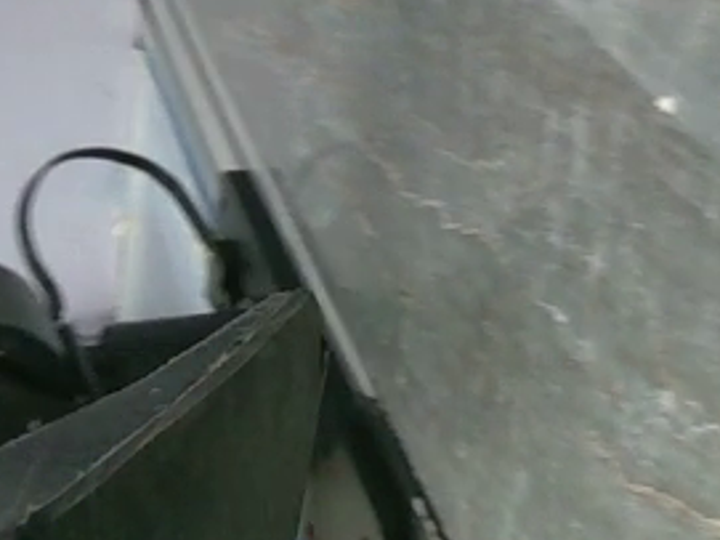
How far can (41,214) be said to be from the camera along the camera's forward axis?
2.411 ft

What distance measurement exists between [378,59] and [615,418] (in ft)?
0.497

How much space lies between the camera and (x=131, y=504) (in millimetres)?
93

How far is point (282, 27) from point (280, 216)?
7.2 centimetres

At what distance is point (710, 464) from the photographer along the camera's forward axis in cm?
21.3

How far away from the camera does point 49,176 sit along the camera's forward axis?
0.724 m

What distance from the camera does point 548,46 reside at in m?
0.255

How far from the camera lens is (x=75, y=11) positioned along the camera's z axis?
66.3 centimetres

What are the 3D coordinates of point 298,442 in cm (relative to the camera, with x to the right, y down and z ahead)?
(-0.6, 2.0, 14.1)

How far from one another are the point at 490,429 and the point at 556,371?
4.3 centimetres

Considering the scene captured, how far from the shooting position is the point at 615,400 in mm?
243

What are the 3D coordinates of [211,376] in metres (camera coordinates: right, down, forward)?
(-0.013, 0.010, 0.114)

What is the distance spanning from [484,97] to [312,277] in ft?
0.502

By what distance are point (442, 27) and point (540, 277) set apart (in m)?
0.079

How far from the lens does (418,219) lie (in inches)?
13.09

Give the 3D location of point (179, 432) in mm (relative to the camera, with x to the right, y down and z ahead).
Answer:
(-14, 13, 102)

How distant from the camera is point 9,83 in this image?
2.230 feet
